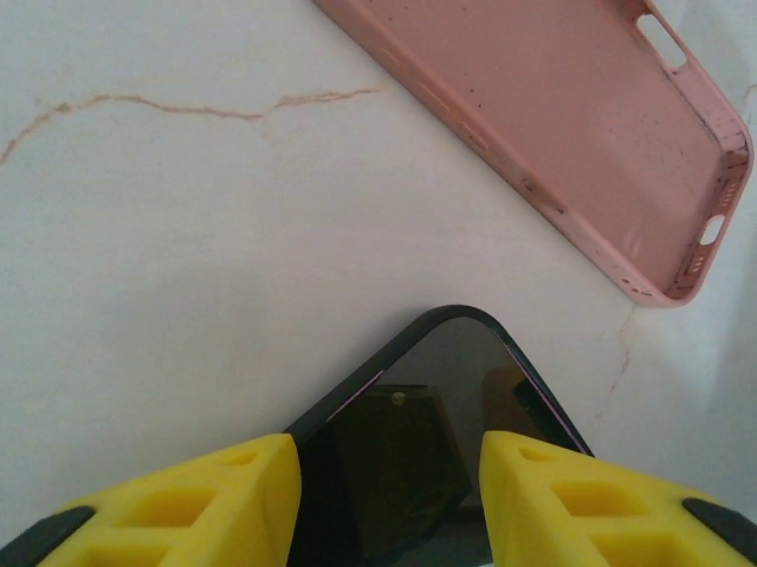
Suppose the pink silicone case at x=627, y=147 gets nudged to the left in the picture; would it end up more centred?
Yes.

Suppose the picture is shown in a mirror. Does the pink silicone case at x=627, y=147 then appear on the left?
Yes.

